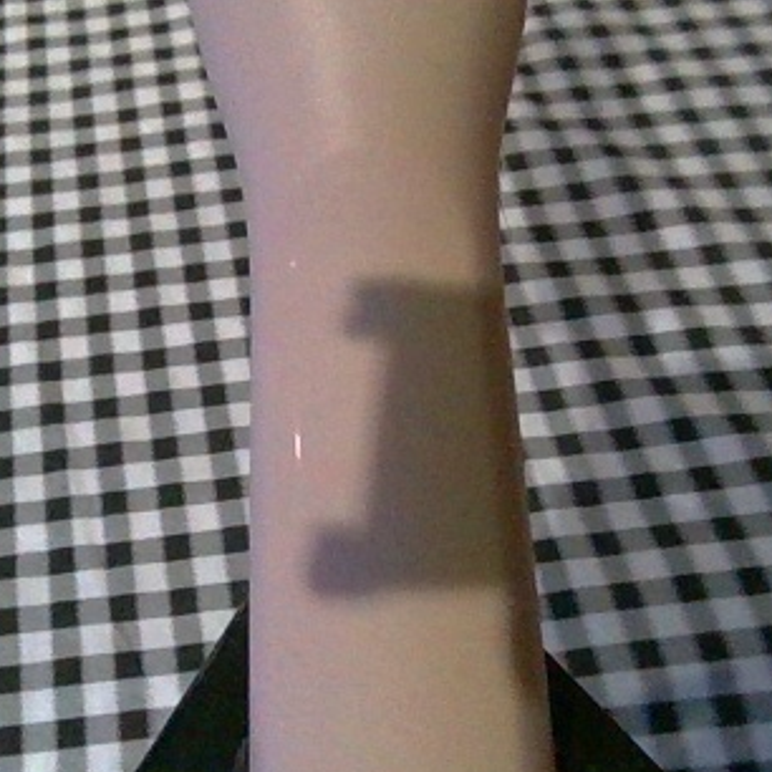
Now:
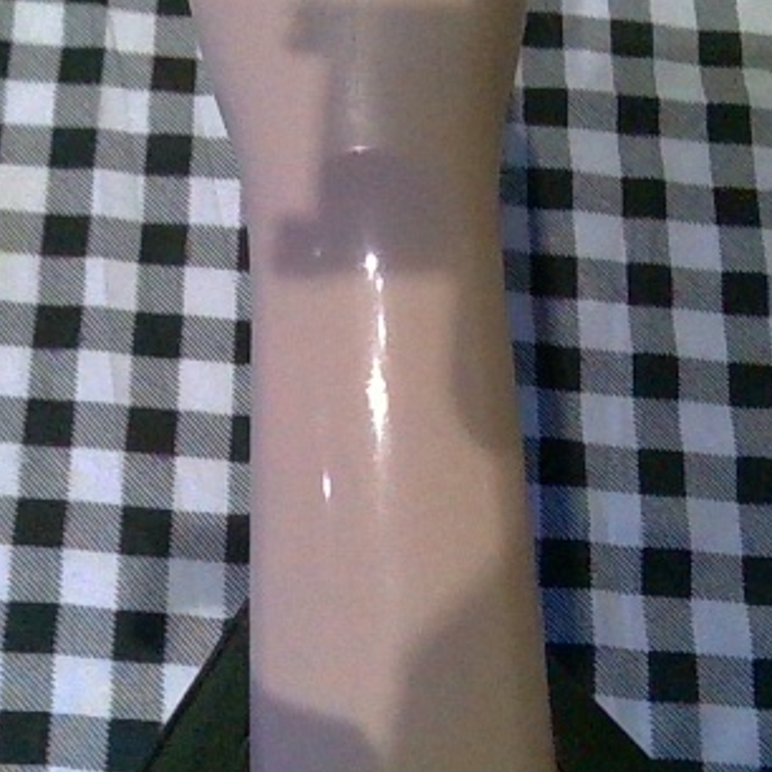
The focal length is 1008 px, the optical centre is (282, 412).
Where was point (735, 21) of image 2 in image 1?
[144, 195]
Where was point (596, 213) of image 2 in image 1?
[71, 297]
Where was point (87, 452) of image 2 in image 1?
out of view
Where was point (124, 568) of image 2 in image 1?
out of view
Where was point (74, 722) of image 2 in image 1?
out of view
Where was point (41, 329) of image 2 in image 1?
out of view
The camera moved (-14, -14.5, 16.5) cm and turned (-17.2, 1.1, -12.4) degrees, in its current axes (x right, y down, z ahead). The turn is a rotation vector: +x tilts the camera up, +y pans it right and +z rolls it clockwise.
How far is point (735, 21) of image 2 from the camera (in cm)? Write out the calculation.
Same point in image 1: (144, 195)
Lens distortion: small
With the camera's turn undone = (144, 195) rotated by (17.2, -1.1, 12.4) degrees = (198, -185)
Parallax in x = 198 - 735 = -537 px
Pixels from centre = 198 - 282 = -84 px
Depth = (focal length * move right - pixels from centre * move ahead) / parallax = (1008 * (-14) - (-84) * 16.5) / (-537) = (-14112 - (-1386)) / (-537) = -12726 / (-537) = 23.7 cm
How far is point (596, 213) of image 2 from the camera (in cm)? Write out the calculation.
Same point in image 1: (71, 297)
Lens distortion: small
With the camera's turn undone = (71, 297) rotated by (17.2, -1.1, 12.4) degrees = (98, -81)
Parallax in x = 98 - 596 = -498 px
Pixels from centre = 98 - 282 = -184 px
Depth = (focal length * move right - pixels from centre * move ahead) / parallax = (1008 * (-14) - (-184) * 16.5) / (-498) = (-14112 - (-3036)) / (-498) = -11076 / (-498) = 22.2 cm
